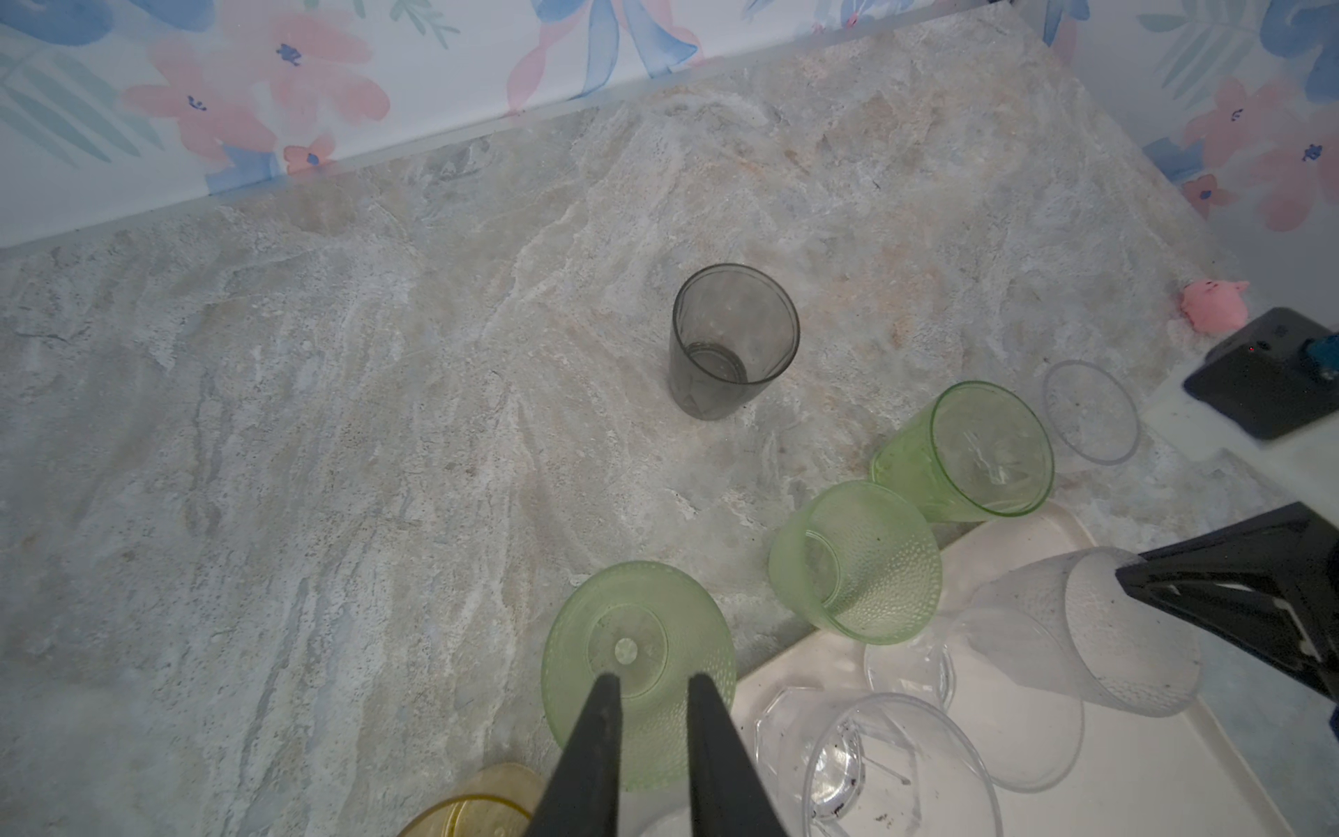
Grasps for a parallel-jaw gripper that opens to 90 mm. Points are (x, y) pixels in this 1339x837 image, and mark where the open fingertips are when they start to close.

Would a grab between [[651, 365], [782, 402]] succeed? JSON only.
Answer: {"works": true}

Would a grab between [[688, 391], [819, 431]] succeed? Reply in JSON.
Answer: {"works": false, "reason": "finger_hits_object"}

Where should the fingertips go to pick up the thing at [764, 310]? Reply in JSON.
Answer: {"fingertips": [[659, 320], [785, 389]]}

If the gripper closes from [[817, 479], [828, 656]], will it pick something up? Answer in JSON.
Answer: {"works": true}

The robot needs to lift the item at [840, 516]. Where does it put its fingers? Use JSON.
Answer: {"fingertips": [[816, 490], [852, 649]]}

